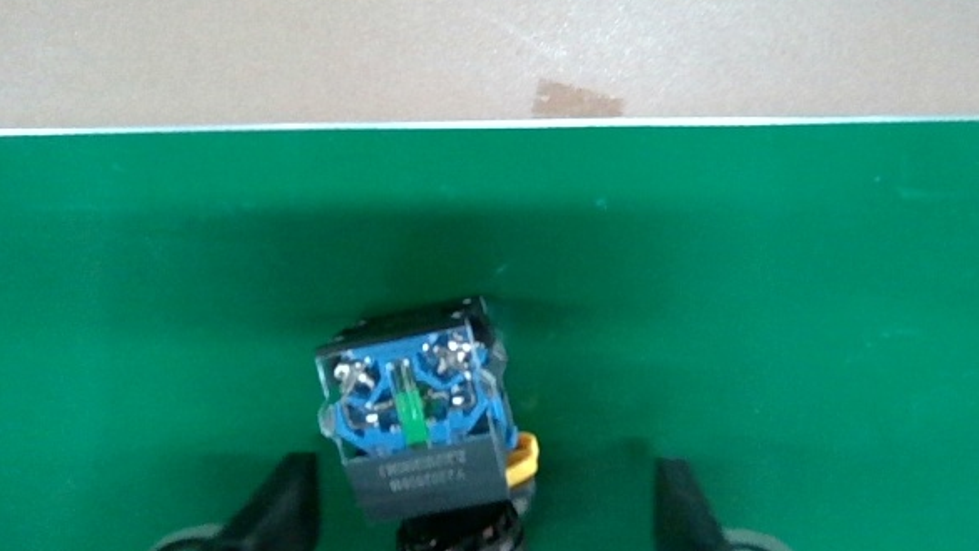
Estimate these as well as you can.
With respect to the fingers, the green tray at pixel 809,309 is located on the right.
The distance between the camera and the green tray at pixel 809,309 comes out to 15 centimetres.
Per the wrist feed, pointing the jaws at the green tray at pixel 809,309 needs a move up.
